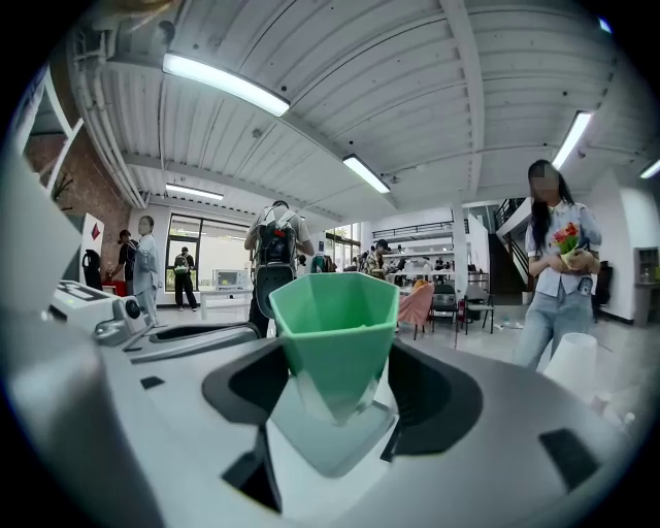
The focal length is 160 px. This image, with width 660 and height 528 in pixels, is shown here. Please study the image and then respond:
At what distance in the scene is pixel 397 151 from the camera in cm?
212.2

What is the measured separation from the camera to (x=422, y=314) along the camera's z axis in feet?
6.711

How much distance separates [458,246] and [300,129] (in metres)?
3.557

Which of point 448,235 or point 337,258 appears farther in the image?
point 337,258

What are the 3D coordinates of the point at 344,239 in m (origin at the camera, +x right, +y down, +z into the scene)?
(0.452, -0.855, 5.945)

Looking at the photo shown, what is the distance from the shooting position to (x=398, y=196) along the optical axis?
367.0 centimetres

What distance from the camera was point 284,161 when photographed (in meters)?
2.450

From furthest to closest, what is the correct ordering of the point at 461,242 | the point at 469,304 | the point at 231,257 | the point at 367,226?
the point at 367,226 → the point at 231,257 → the point at 461,242 → the point at 469,304

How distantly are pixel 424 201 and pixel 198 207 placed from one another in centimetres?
646.4

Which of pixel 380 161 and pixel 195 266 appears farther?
pixel 195 266

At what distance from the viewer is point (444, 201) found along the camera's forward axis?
324.0 centimetres

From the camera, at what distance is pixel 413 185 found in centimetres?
308.4

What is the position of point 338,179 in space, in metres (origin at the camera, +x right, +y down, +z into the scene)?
(0.116, -1.734, 3.062)

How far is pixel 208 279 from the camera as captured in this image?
165.14 inches

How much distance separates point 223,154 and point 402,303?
3.802 m

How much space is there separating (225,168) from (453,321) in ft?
18.170

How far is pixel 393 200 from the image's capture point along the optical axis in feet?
12.611

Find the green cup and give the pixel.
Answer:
(335,315)
